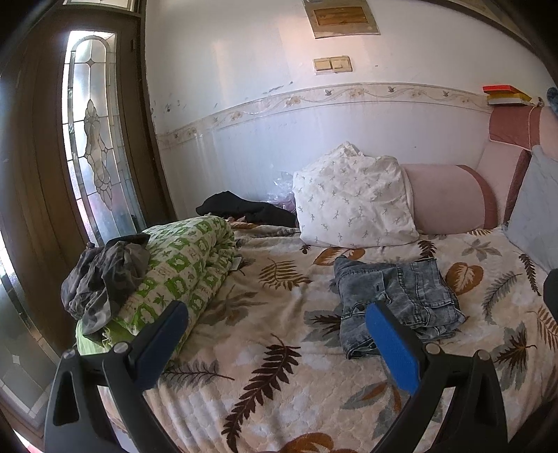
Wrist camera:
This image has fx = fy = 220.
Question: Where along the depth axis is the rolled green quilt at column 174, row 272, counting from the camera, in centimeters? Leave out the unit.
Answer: 35.5

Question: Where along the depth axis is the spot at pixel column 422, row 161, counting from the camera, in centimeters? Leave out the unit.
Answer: 76.0

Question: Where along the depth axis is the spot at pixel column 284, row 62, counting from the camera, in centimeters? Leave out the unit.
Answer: 74.4

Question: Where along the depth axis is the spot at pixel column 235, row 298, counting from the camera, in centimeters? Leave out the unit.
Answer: 47.7

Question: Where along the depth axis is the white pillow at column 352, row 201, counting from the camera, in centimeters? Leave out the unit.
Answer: 59.5

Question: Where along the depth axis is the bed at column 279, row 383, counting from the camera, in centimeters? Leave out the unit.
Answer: 26.8

